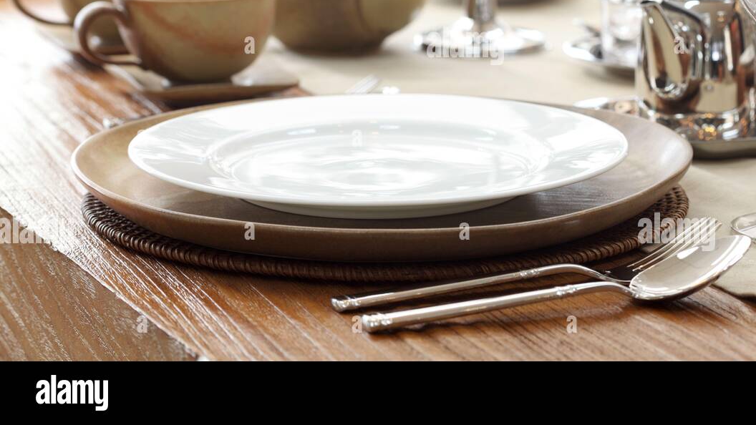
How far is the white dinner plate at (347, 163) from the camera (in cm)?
134.4
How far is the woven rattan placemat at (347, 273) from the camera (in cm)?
125.3
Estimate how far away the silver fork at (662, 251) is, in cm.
122.6
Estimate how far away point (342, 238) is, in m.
1.27
